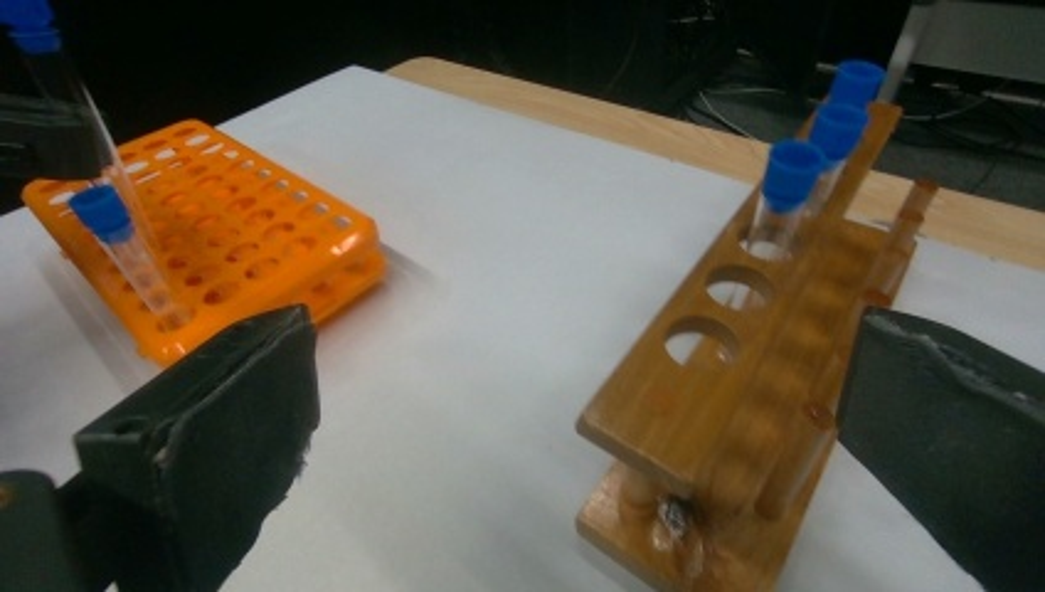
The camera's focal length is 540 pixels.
**To drag the wooden rack at (x=708, y=413) toward the centre of the photo, which way should it be pulled, right or left?**
Left

**In a mirror-image copy of this picture, where would the blue-capped tube at (x=97, y=203) be relative to the blue cap at (x=797, y=156): right or left?**
Right

**With pixel columns counted from the left edge, is the blue cap at (x=797, y=156)'s column minus the centre column positive or negative?**
Positive

